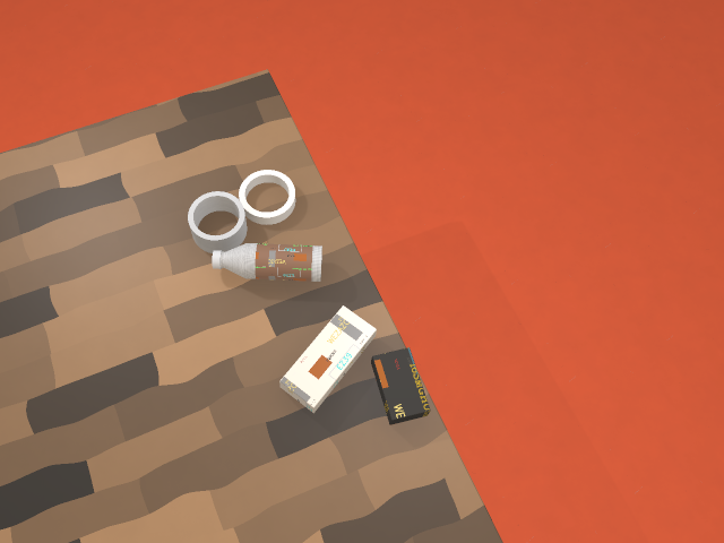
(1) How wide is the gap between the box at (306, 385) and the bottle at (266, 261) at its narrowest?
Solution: About 2.2 inches
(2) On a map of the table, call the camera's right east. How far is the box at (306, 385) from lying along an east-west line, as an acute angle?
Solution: About 54 degrees
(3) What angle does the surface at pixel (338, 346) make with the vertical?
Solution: About 90 degrees
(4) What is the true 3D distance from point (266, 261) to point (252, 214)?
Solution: About 4.5 inches
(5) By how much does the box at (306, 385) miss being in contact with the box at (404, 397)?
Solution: About 0.8 inches
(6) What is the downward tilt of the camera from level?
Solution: About 63 degrees
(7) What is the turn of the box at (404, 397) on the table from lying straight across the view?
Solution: About 74 degrees
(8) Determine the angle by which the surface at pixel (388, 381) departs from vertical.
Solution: About 89 degrees
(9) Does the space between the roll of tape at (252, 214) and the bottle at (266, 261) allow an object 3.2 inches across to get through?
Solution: No
